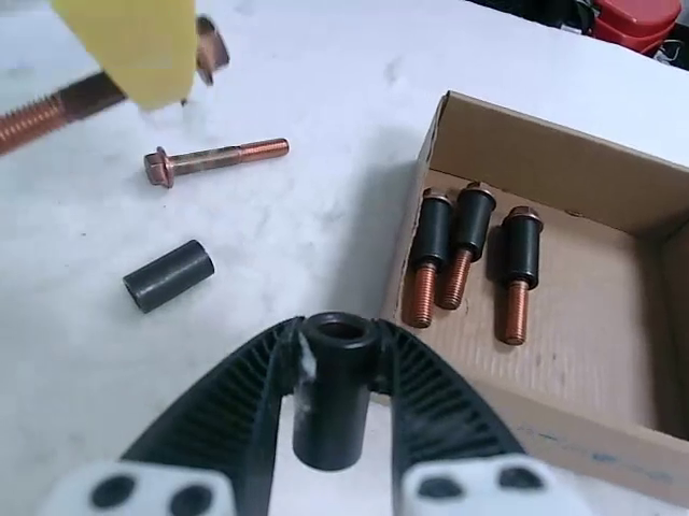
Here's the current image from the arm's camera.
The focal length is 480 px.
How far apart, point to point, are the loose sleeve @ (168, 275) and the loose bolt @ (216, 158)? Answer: About 2.9 in
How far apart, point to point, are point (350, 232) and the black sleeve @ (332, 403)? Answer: About 5.4 in
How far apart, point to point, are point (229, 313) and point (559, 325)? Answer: About 6.1 in
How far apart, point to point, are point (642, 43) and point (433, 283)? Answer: About 45.3 in
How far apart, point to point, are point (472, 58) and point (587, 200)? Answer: About 5.7 in
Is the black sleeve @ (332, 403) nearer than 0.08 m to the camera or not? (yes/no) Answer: No
